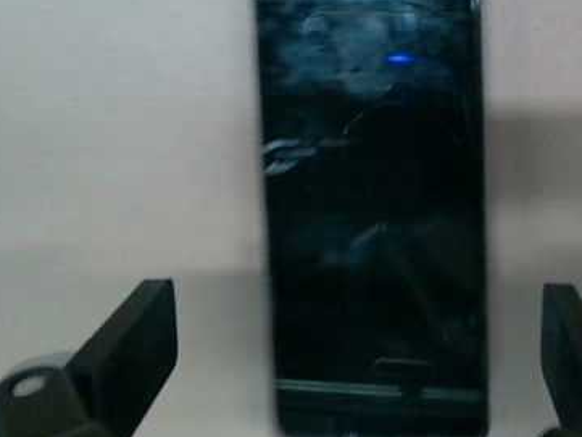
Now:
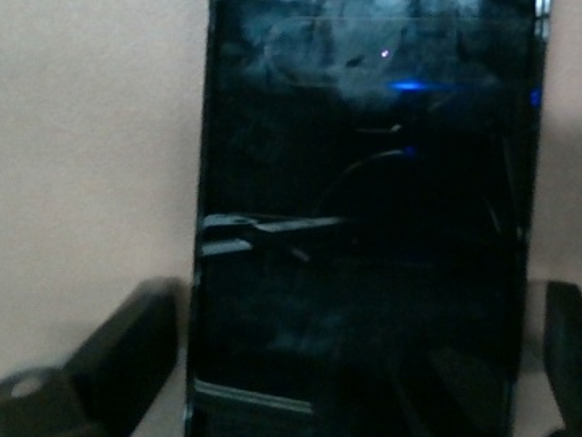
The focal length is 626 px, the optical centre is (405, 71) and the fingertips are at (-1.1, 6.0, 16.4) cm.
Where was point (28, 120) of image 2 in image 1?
[131, 134]
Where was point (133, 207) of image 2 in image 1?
[211, 184]
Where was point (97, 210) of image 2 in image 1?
[186, 189]
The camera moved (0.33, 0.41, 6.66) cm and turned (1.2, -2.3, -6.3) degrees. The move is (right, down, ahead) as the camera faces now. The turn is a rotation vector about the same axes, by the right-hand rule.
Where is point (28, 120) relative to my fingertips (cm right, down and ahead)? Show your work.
Match in image 1: (131, 134)
Lens distortion: small
Corrected for the turn = (131, 134) rotated by (-1.2, 2.3, 6.3) degrees = (154, 117)
Disparity in x = 154 - 28 = 126 px
Pixels from centre = 154 - 405 = -251 px
Depth = (focal length * move right - pixels from centre * move ahead) / disparity = (626 * 0.33 - (-251) * 6.66) / 126 = (206.58 - (-1671.66)) / 126 = 1878.24 / 126 = 14.9 cm
Right of the camera = (x - centre x) * depth / focal length = (28 - 405) * 14.9 / 626 = -9.0 cm
Down from the camera = (y - centre y) * depth / focal length = (120 - 71) * 14.9 / 626 = 1.2 cm
Offset = (right, down, depth) - fingertips = (-9.0, 1.2, 14.9) - (-1.1, 6.0, 16.4) = (-7.9, -4.8, -1.5) cm
Would the fingertips close on that exact spot? no
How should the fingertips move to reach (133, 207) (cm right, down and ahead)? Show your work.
Match in image 1: (211, 184)
Lens distortion: small
Corrected for the turn = (211, 184) rotated by (-1.2, 2.3, 6.3) degrees = (226, 176)
Disparity in x = 226 - 133 = 93 px
Pixels from centre = 226 - 405 = -179 px
Depth = (focal length * move right - pixels from centre * move ahead) / disparity = (626 * 0.33 - (-179) * 6.66) / 93 = (206.58 - (-1192.14)) / 93 = 1398.72 / 93 = 15.0 cm
Right of the camera = (x - centre x) * depth / focal length = (133 - 405) * 15.0 / 626 = -6.5 cm
Down from the camera = (y - centre y) * depth / focal length = (207 - 71) * 15.0 / 626 = 3.3 cm
Offset = (right, down, depth) - fingertips = (-6.5, 3.3, 15.0) - (-1.1, 6.0, 16.4) = (-5.4, -2.7, -1.4) cm
Would the fingertips close on that exact spot? no
